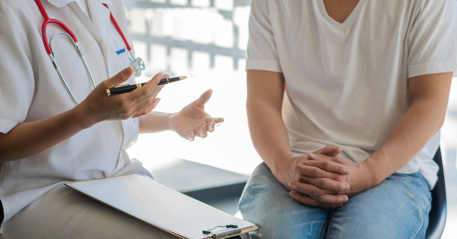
Q1. The clipboard clip near (224, 233) is how far from the camera? Round it. Tell me briefly.
A1. Maybe 97 cm.

Q2. Which one is closer to the lens, the spot at (280, 173) or the clipboard edge near (147, 222), in this image? Tell me briefly.
A2. Pretty sure it's the clipboard edge near (147, 222).

Q3. closest to cam between the spot at (376, 54) and the black and gold pen? Tell me briefly.
A3. The black and gold pen, by the look of it.

Q4. So how far away from us is the spot at (363, 7) in this picture? Round it. Tell me briefly.
A4. Estimated at 123 cm.

Q5. Give me the depth of the spot at (326, 199). Round it. Tell me briefly.
A5. Around 111 cm.

Q6. Measure the clipboard clip near (224, 233) to the spot at (376, 54), straight line. Round it. Tell me briefly.
A6. approx 50 cm

